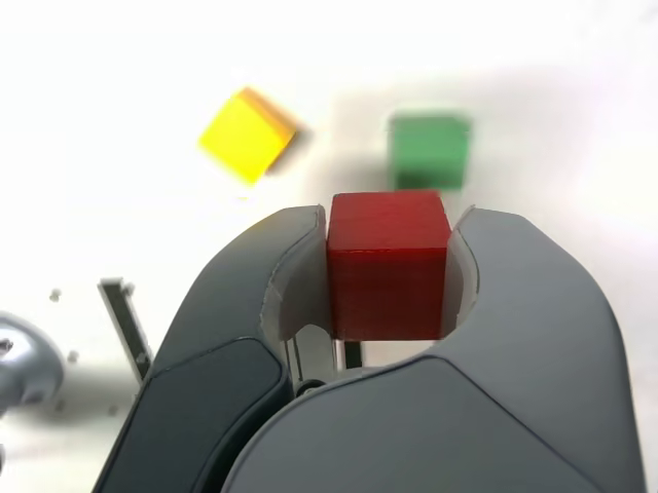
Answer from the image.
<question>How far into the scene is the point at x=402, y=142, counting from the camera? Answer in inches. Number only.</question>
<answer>8.8</answer>
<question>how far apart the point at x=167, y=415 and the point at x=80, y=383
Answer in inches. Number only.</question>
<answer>15.1</answer>
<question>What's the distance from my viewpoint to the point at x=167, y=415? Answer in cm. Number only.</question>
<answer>6.5</answer>
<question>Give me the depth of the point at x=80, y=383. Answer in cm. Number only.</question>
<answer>37.3</answer>
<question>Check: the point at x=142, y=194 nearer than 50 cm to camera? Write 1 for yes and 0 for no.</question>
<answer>1</answer>
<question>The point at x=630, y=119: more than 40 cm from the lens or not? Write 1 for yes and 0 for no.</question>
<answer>0</answer>
